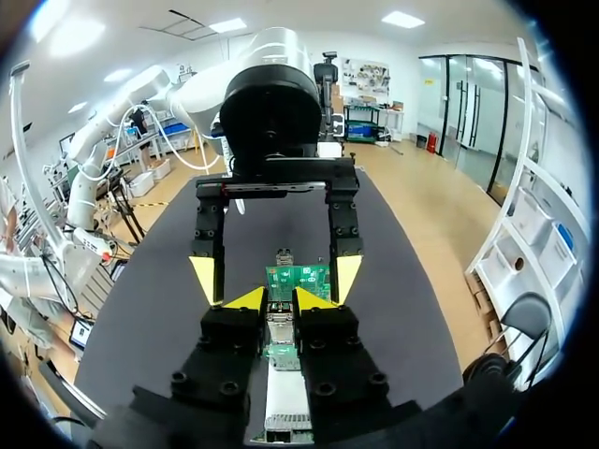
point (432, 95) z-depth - 2.68 metres
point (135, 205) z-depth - 2.21 metres
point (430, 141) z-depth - 3.07 metres
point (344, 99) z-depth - 3.28 metres
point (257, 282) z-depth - 0.33 metres
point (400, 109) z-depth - 3.21 metres
